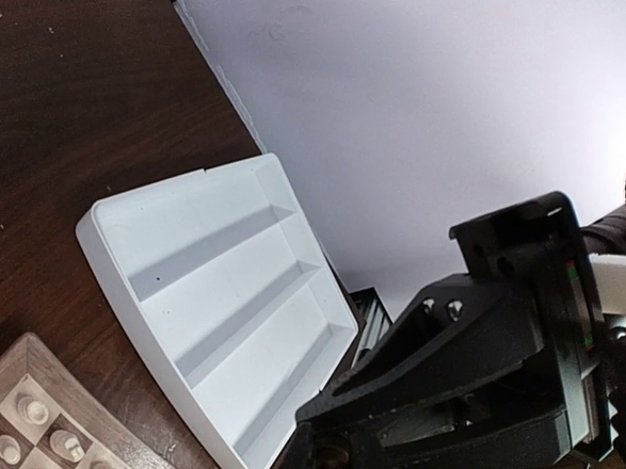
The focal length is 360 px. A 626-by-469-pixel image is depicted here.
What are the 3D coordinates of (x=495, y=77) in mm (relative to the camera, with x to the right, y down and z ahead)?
(242, -216, 411)

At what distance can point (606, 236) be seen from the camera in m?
0.109

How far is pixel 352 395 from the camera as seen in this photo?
98mm

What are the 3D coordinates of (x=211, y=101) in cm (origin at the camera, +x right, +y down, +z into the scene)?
(-13.5, -17.7, 44.5)

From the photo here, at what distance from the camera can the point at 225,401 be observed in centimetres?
31.4

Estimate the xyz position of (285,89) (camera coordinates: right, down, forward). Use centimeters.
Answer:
(-4.4, -22.1, 51.6)

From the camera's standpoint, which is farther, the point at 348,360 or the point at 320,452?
the point at 348,360

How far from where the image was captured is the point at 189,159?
0.386 metres

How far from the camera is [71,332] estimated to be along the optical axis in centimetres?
22.3

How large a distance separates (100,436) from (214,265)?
20.7cm

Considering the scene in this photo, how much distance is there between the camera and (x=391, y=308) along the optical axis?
2.140 ft

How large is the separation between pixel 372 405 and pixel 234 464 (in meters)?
0.242

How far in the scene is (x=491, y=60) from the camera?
15.80 inches

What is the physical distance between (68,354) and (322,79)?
46.0 centimetres

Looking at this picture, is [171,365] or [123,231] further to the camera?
[123,231]

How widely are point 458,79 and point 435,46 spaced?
54 mm

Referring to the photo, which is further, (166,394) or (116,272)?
(166,394)

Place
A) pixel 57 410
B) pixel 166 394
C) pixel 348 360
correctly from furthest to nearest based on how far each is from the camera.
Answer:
pixel 348 360 > pixel 166 394 > pixel 57 410

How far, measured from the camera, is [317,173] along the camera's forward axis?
1.856 feet

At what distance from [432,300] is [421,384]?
4.5 centimetres

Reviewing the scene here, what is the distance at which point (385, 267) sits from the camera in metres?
0.610

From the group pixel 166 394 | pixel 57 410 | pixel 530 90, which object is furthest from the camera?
pixel 530 90

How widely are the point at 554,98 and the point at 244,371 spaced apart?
51.9cm
